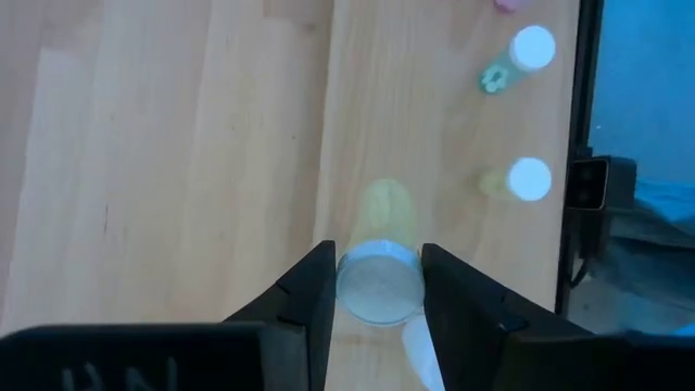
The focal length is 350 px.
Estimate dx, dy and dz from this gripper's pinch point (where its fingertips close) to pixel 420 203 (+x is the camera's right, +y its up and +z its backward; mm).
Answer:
(45, 15, -167)

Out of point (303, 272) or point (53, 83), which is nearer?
point (303, 272)

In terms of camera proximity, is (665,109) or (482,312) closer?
(482,312)

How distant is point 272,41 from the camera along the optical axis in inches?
12.42

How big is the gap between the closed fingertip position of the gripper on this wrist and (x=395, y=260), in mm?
16

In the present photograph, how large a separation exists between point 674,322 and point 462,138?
292 millimetres

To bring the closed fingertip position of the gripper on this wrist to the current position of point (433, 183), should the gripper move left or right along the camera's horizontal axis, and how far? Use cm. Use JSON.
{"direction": "right", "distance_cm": 5.5}

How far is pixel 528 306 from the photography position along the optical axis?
0.215 feet

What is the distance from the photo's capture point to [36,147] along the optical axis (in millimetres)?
305

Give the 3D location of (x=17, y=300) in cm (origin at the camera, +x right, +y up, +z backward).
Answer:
(-29.0, -8.9, -30.3)

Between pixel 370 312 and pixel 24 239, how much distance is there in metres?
0.356

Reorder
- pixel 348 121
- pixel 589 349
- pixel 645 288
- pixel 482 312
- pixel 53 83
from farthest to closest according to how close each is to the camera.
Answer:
1. pixel 645 288
2. pixel 53 83
3. pixel 348 121
4. pixel 482 312
5. pixel 589 349

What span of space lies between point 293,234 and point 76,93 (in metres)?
0.228

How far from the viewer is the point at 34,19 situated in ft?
1.001

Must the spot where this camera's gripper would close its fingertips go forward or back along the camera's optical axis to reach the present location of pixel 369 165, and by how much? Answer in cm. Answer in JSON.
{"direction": "forward", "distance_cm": 16.5}

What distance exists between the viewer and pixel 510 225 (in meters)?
0.279

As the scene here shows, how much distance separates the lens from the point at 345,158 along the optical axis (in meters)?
0.274

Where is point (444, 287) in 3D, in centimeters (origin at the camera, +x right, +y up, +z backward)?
(2.2, -2.1, -8.3)

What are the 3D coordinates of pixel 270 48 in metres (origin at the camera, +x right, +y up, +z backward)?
(-0.072, 0.136, -0.315)

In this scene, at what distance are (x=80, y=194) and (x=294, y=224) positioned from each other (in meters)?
0.190

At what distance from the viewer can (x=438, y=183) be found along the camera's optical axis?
27.7cm

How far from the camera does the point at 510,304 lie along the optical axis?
66 millimetres

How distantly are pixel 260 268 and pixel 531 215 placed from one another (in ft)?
0.766

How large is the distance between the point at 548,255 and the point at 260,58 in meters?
0.298

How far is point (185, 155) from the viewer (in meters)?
0.311

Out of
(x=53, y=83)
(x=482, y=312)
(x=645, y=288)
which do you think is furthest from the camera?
(x=645, y=288)

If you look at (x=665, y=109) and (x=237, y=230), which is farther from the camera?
(x=665, y=109)
